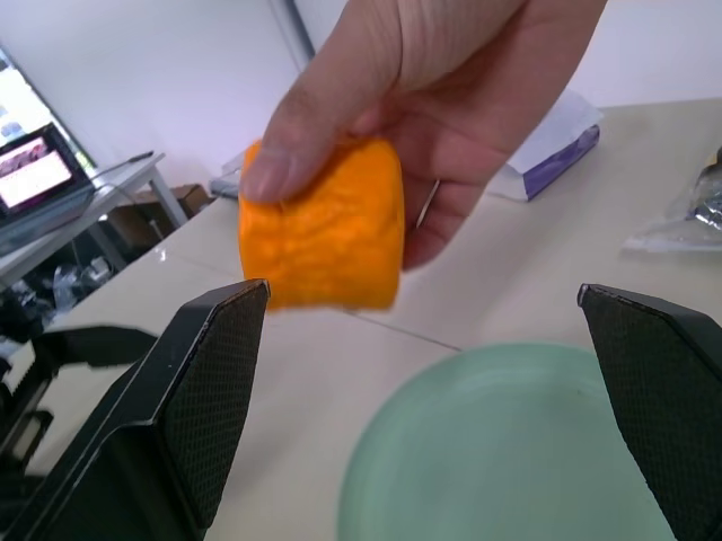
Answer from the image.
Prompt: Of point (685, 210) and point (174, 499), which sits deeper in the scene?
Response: Point (685, 210).

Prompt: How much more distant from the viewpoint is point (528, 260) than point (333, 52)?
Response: Roughly 26.9 centimeters.

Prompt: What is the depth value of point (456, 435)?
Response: Roughly 28.4 centimeters.

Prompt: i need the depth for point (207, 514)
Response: Roughly 6.8 centimeters.

